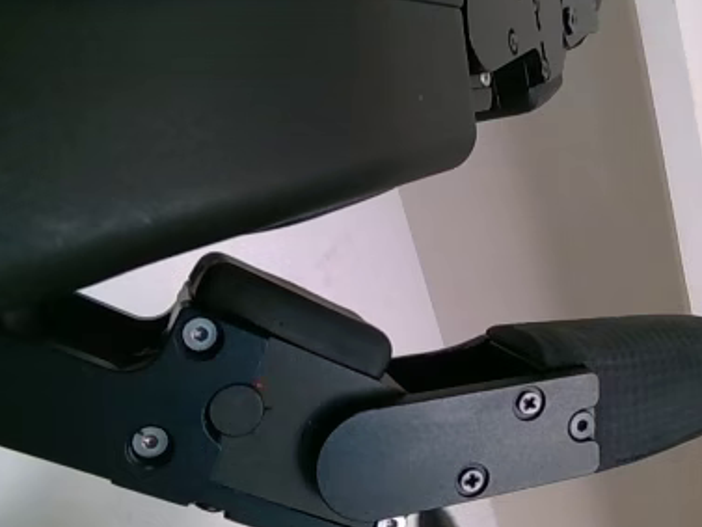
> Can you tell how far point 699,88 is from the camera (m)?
0.406
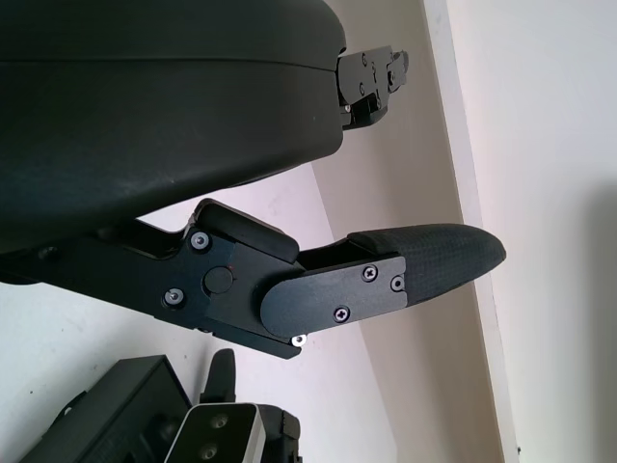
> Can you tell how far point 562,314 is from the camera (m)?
0.480
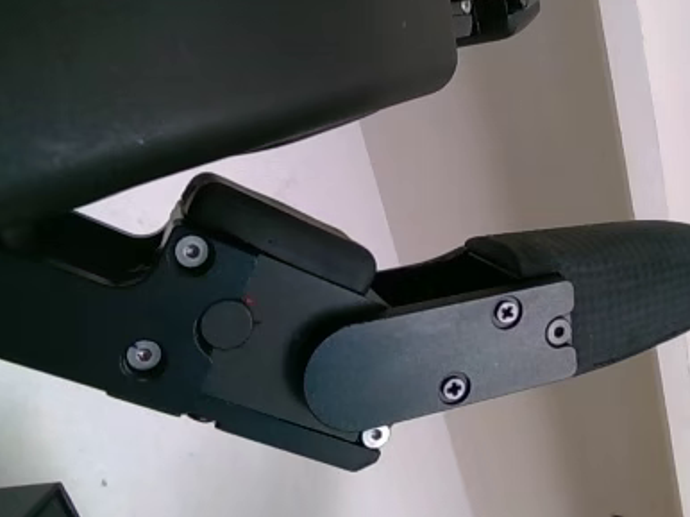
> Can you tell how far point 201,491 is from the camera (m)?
0.316
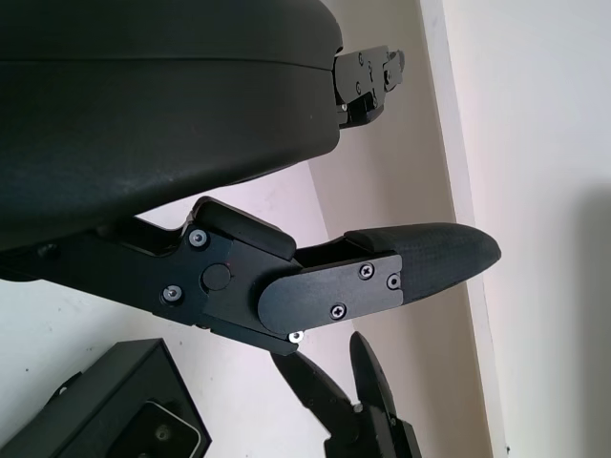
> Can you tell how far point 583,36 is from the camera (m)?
0.356
